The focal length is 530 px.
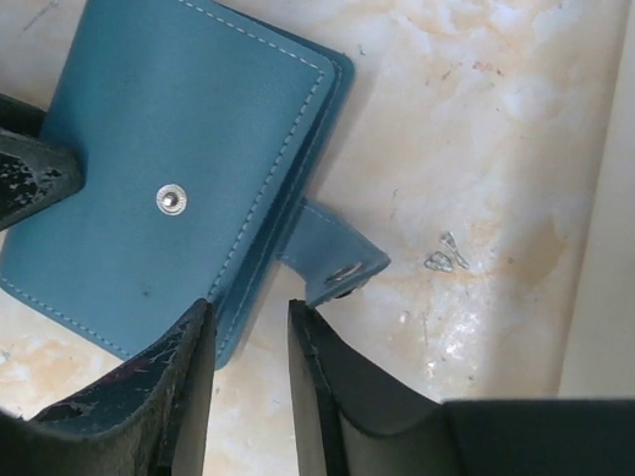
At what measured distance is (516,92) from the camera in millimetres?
153

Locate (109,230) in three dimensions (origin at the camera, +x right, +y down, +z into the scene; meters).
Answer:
(-0.060, -0.002, 0.147)

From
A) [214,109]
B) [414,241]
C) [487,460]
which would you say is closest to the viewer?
[487,460]

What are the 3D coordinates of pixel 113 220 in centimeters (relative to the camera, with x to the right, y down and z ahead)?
(-5.9, -0.5, 14.6)

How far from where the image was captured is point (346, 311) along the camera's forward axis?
0.17 m

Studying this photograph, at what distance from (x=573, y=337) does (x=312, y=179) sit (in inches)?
3.54

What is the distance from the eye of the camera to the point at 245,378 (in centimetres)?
17.3

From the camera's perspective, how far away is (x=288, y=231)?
15.8cm

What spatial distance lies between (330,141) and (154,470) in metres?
0.11

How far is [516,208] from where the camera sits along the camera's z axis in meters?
0.16

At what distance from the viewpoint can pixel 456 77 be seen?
15.4cm

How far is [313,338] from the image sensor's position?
11.0cm

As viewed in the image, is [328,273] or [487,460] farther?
[328,273]

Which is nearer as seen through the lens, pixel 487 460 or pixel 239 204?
pixel 487 460

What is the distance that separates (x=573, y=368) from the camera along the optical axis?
16.4cm

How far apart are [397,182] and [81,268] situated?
0.10 meters

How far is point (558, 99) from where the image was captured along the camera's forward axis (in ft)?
0.50

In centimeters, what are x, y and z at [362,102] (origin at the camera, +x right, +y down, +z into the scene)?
(1.3, -4.0, 15.6)

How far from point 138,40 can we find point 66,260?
6.6 centimetres

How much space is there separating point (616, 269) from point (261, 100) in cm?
10.4

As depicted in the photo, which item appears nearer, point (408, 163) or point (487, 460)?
point (487, 460)

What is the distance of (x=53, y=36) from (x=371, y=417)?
6.05 inches

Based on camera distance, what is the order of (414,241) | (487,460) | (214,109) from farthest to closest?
(414,241)
(214,109)
(487,460)
